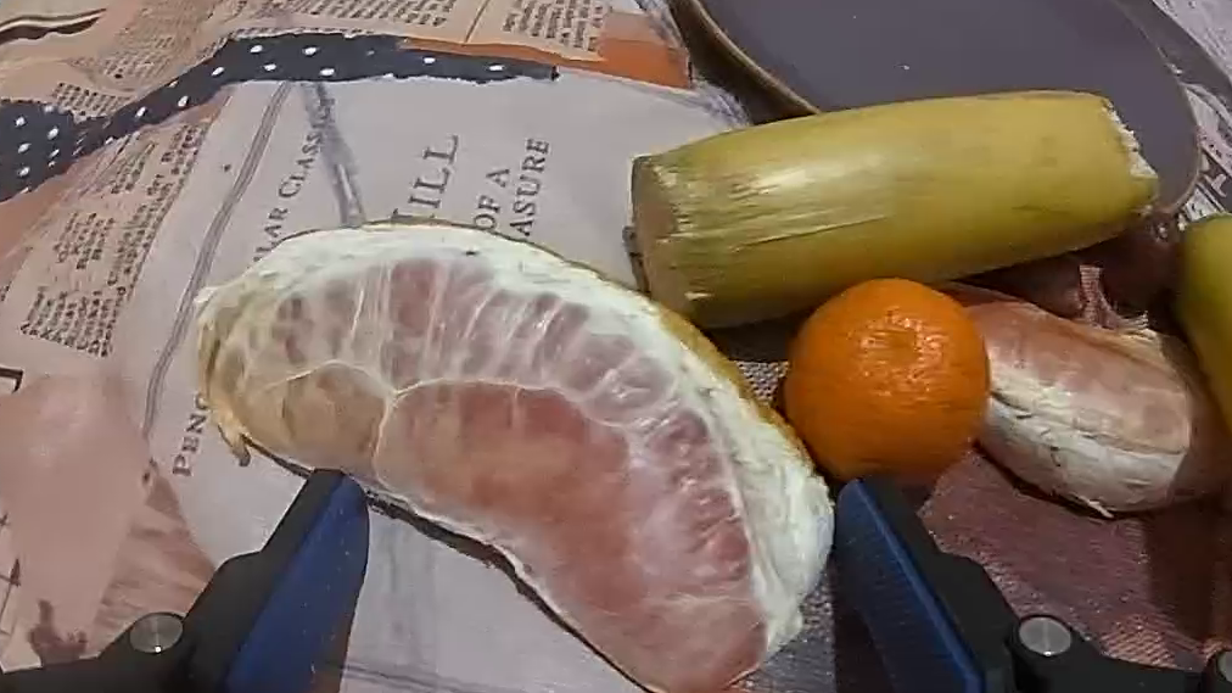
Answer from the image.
**Question:** The peeled pink pomelo segment at (x=507, y=404) stays put; if you carried the mandarin at (x=884, y=380) there, would you move it right or left across the image?
A. left
B. right
**Answer:** A

**Question:** With fingers that open to 3.2 centimetres, is the peeled pink pomelo segment at (x=507, y=404) too wide for the gripper to close around it?
A. Yes
B. No
**Answer:** A

